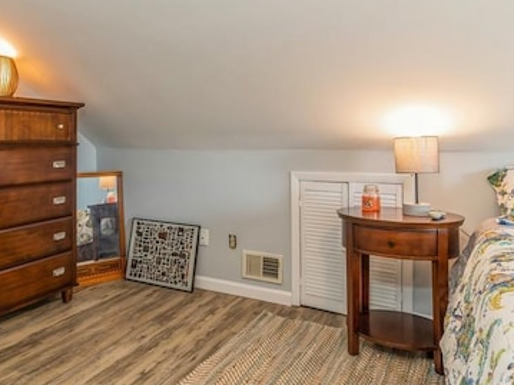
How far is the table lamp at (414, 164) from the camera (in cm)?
196.0
